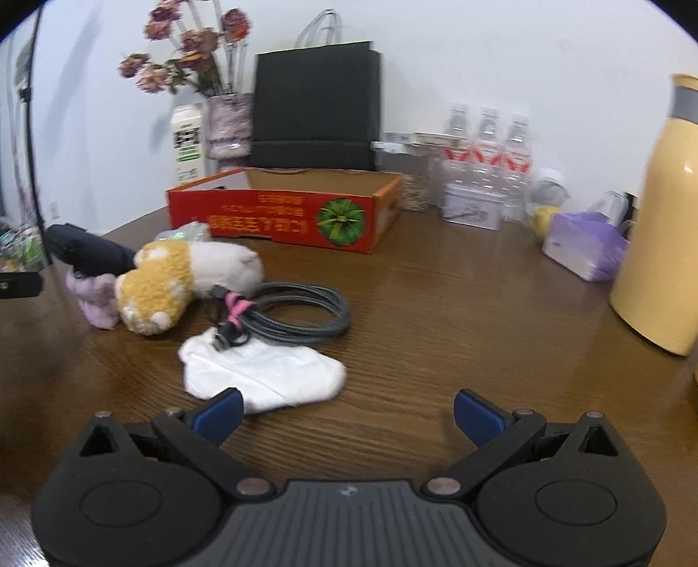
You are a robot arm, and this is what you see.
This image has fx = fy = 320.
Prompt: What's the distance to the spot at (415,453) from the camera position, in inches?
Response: 6.2 inches.

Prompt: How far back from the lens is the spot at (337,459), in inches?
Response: 6.0 inches.

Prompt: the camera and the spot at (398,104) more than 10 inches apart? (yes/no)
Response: Yes.

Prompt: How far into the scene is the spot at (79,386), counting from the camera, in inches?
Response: 6.9 inches.

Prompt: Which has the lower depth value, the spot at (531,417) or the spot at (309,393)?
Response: The spot at (531,417).

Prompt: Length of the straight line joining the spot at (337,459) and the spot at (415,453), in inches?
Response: 1.6 inches.

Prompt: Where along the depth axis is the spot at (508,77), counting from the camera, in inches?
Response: 18.2 inches.

